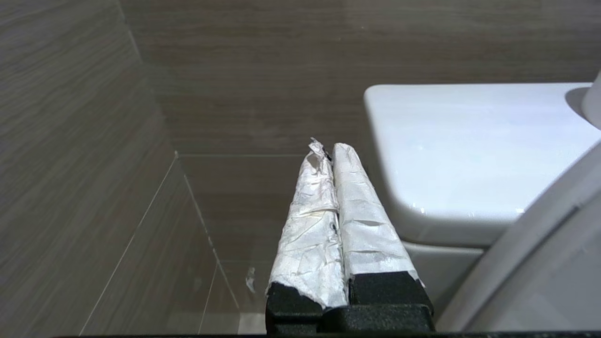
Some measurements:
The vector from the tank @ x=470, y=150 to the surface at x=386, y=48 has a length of 20.8 centimetres.
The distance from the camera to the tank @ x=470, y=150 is 21.7 centimetres.
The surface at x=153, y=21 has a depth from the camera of 34.3 centimetres.
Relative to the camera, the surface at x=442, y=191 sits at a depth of 18.6 centimetres.
